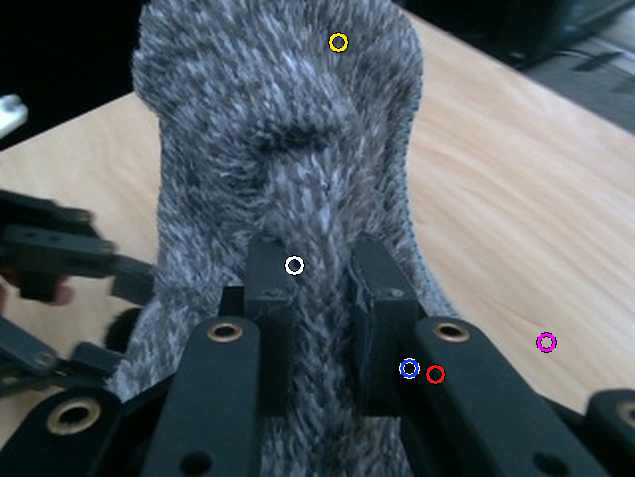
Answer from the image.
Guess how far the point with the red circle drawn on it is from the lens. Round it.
Estimated at 6 centimeters.
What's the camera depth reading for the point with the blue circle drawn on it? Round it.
7 centimeters, roughly.
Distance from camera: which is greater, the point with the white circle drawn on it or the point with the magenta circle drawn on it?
The point with the magenta circle drawn on it, I'd say.
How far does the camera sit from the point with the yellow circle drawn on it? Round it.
10 centimeters or so.
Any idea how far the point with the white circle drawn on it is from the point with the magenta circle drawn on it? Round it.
My estimate is 23 centimeters.
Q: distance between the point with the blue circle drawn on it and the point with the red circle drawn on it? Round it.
Estimated: 1 centimeter.
